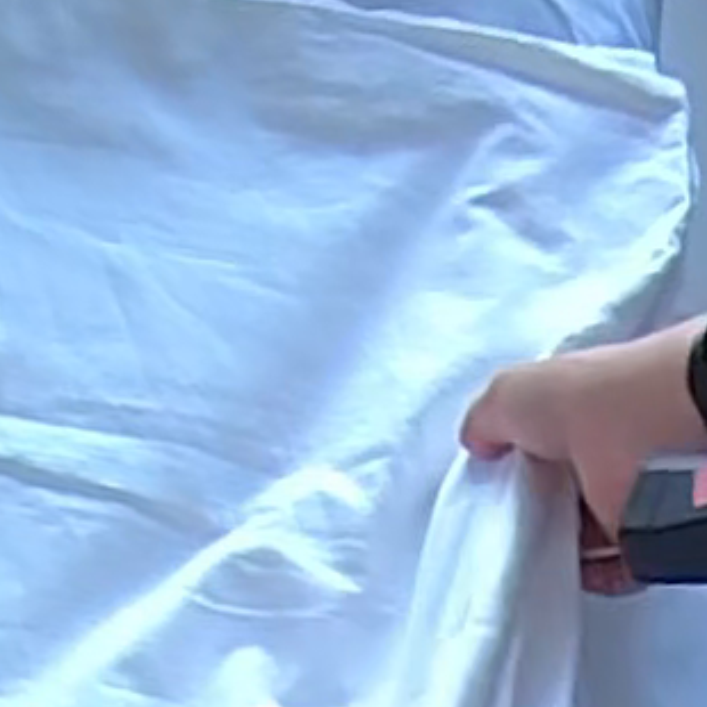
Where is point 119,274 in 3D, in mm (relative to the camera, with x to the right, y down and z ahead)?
(-100, -34, 676)

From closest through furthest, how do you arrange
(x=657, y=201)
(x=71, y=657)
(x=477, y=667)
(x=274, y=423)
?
(x=477, y=667)
(x=71, y=657)
(x=274, y=423)
(x=657, y=201)

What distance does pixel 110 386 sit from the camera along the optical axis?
646 millimetres

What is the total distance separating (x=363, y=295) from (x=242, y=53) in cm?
14.7

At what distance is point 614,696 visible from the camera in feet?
2.014

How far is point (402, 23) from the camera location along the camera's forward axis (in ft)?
2.514

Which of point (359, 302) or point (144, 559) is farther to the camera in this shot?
point (359, 302)

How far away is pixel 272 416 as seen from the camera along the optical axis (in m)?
0.646

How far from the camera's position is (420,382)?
0.645 metres

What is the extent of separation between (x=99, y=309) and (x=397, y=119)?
0.171 meters

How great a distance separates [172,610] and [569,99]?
0.313 meters

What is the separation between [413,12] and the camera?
2.569ft

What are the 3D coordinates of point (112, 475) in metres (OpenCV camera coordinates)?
(-0.094, 0.047, 0.619)

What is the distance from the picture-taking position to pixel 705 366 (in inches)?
17.84

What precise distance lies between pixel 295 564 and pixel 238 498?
43 millimetres

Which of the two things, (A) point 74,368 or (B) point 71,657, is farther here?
(A) point 74,368

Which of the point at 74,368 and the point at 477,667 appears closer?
the point at 477,667

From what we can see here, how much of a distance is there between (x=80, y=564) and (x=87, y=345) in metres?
0.101

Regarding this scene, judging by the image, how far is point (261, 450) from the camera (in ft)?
2.098

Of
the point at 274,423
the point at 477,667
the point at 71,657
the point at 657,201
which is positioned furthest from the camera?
the point at 657,201

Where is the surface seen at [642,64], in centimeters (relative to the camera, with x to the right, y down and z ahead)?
(14.0, -14.0, 77.8)

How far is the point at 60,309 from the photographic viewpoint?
661 millimetres

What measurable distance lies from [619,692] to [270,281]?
219 millimetres
